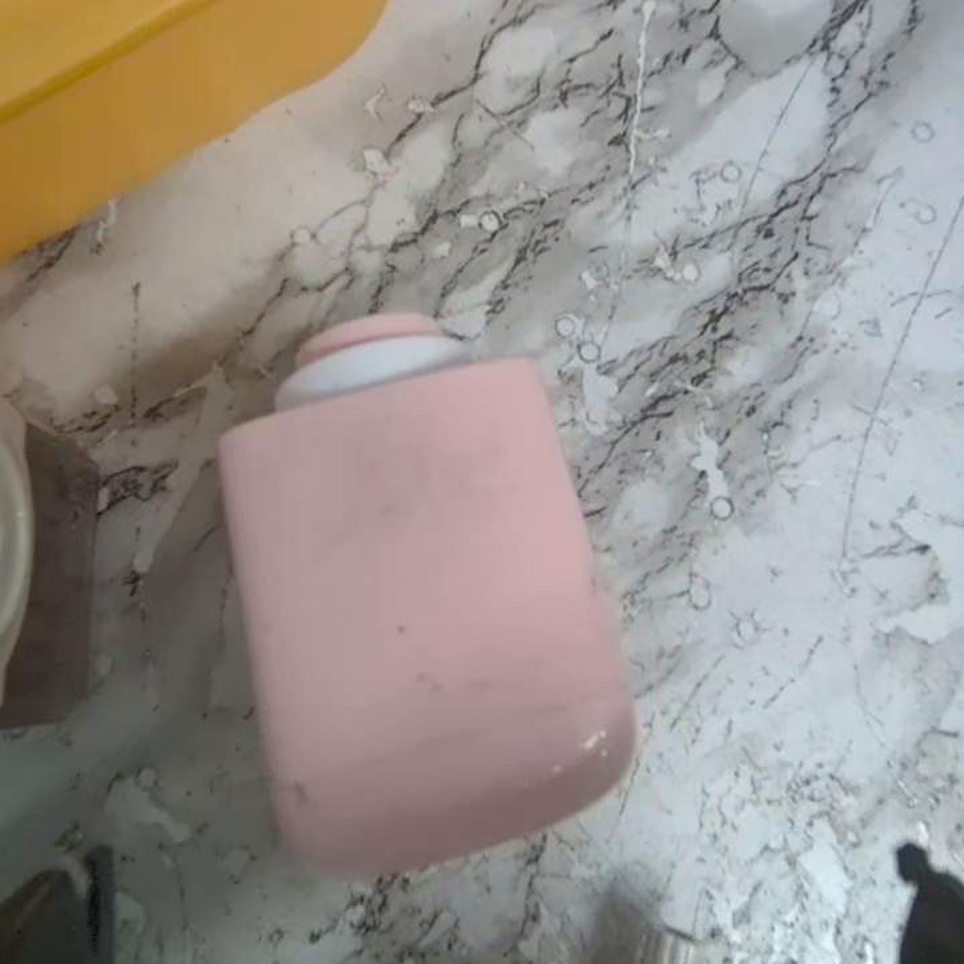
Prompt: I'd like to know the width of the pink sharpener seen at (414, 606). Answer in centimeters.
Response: 5.0 centimeters.

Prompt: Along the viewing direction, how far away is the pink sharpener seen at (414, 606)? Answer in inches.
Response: 4.8 inches.

